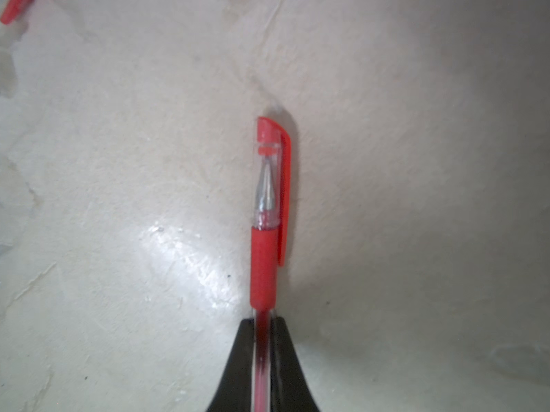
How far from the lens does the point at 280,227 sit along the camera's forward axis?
9.3cm

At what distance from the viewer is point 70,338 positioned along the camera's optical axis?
0.378ft

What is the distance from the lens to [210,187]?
0.095m

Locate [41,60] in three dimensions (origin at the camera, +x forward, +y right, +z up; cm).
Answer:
(9.5, -10.2, 6.0)

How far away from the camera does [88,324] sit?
11.3 centimetres

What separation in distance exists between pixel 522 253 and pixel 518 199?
0.059ft

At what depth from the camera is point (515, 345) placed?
92 mm

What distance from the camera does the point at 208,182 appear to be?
0.095m

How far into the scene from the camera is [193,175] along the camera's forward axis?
95 mm

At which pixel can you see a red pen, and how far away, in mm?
[263, 264], 91 mm

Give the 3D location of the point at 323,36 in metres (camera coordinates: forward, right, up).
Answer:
(0.082, 0.017, 0.056)

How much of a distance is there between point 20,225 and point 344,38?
0.548ft

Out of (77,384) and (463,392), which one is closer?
(463,392)

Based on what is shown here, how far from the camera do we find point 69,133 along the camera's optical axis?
0.098 metres

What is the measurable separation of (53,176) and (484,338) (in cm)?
19.2

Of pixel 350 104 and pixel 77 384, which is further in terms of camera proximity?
pixel 77 384

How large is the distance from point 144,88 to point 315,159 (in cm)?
7.5
